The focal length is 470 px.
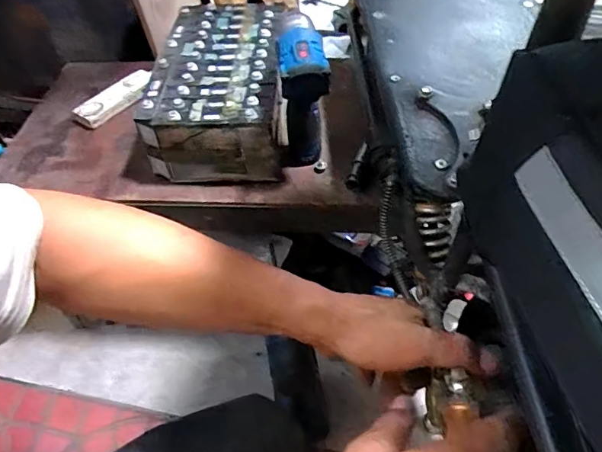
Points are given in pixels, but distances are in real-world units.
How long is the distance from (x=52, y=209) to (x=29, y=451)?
66.8 cm

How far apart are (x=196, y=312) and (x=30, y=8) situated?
805 millimetres

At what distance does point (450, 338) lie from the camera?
34.5cm

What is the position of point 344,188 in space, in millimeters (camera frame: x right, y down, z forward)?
(57, -49, 608)

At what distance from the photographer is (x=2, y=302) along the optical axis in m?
0.315

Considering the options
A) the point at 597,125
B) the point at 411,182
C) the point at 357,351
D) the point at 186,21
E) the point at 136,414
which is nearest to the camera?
the point at 597,125

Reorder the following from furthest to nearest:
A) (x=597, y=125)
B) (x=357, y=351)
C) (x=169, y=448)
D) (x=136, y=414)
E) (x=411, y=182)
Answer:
(x=136, y=414), (x=169, y=448), (x=411, y=182), (x=357, y=351), (x=597, y=125)

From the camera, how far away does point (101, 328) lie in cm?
93.4

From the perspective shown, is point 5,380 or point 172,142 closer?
point 172,142

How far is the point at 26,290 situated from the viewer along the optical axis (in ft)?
1.075

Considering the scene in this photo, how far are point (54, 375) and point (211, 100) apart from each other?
614 mm

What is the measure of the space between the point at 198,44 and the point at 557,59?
553 mm

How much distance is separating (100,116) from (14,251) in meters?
0.463

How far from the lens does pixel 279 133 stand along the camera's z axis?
64.6cm

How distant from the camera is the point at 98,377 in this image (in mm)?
859

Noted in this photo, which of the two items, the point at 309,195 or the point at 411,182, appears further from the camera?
the point at 309,195

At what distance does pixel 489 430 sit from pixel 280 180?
0.412 metres

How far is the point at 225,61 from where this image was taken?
654 mm

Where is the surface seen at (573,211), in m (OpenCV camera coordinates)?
(0.116, -0.006, 0.199)

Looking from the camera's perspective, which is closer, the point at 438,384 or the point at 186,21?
the point at 438,384

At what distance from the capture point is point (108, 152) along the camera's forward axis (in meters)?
0.699

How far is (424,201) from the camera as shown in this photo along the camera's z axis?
442 millimetres

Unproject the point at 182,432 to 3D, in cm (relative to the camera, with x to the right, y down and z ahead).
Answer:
(-14.4, 25.0, 57.6)
